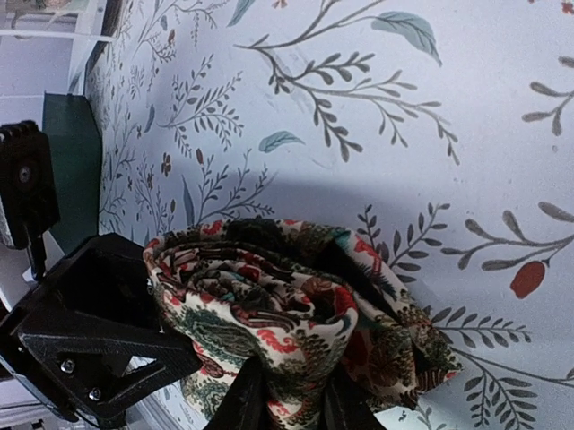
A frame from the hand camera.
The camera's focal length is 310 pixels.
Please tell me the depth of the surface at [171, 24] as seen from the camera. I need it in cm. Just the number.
18.3
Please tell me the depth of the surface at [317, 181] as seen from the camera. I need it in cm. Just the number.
10.7
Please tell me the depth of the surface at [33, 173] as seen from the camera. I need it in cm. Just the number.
10.6
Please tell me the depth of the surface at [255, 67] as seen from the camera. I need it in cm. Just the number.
12.4
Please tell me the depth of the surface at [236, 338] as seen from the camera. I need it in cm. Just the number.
8.0
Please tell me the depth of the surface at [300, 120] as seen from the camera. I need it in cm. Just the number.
10.9
